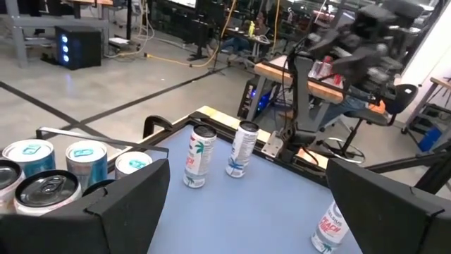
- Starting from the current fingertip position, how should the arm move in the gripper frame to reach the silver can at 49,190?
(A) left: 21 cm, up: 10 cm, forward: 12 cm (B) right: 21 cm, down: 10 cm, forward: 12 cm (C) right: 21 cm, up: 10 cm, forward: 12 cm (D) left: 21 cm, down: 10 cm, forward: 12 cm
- D
